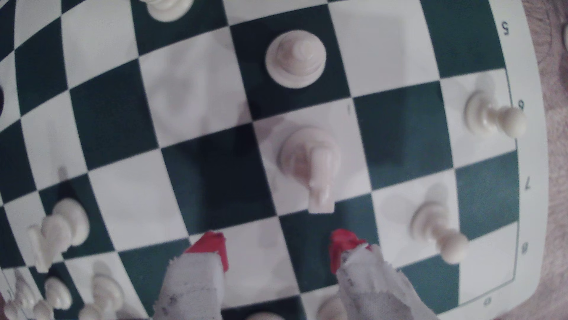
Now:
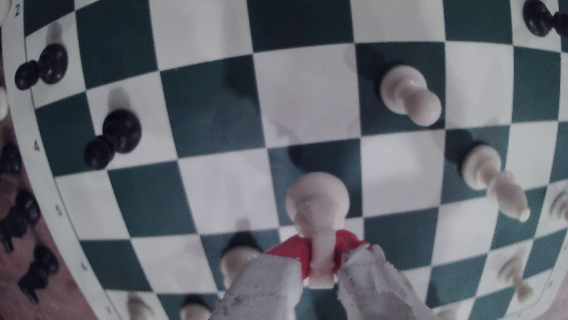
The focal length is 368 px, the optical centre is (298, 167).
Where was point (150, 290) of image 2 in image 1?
[24, 264]
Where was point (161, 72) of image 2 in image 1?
[15, 49]
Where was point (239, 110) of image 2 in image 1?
[51, 62]
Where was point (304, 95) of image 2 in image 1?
[90, 33]
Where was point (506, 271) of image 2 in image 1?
[419, 224]
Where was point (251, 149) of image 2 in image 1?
[59, 93]
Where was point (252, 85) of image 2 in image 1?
[59, 38]
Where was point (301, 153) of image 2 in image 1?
[92, 86]
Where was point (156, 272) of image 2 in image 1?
[23, 241]
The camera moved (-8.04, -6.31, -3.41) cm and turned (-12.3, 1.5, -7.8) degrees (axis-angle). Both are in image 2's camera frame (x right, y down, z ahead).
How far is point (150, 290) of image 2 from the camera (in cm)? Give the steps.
In image 1: (24, 264)
Lens distortion: too large to triangulate
Depth by eye ≈ 17.3 cm
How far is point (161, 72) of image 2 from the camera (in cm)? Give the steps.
In image 1: (15, 49)
Lens distortion: too large to triangulate
Depth by eye ≈ 12.6 cm
